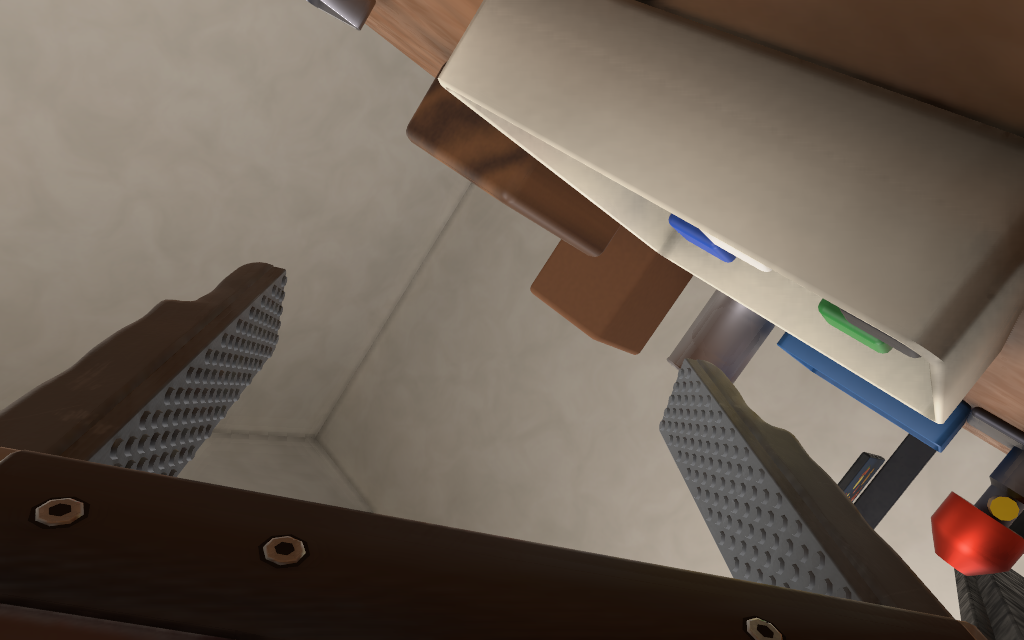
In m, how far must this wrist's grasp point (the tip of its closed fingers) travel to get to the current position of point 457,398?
5.401

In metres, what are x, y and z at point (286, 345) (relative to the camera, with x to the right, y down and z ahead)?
(-1.861, 0.210, 5.481)

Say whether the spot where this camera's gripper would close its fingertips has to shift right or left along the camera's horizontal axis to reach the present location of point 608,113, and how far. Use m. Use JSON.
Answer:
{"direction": "right", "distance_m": 0.029}

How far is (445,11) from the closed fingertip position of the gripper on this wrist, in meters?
0.191

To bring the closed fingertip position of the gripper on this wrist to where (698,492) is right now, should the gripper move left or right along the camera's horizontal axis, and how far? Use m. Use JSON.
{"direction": "right", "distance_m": 0.053}

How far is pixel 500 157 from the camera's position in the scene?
15.29 inches

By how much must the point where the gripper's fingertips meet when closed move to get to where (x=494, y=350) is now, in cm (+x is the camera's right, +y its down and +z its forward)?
(-13.5, 24.0, 523.6)

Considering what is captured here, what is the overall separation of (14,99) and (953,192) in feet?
14.179

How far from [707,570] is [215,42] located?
14.385 ft

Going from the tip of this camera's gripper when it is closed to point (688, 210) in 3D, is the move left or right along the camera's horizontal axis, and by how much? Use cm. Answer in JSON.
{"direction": "right", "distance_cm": 4.3}

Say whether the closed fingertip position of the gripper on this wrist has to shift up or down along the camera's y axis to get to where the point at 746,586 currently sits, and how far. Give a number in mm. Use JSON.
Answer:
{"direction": "down", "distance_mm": 22}

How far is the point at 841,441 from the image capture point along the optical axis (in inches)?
155.69

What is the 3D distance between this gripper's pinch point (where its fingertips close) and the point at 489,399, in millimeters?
5213

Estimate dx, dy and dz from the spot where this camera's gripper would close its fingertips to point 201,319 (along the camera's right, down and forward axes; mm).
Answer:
(-54, -9, -54)

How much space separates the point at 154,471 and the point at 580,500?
4865 mm

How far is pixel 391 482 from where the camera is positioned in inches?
225.89

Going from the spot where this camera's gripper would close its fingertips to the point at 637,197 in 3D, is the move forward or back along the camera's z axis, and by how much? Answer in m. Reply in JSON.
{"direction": "forward", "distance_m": 0.097}

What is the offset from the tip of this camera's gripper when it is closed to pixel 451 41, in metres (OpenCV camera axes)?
(-0.026, -0.165, 0.187)

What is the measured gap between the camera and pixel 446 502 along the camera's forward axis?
539.1cm

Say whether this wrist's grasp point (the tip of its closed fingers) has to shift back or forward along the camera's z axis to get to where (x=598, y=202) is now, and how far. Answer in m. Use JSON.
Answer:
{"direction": "forward", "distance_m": 0.079}
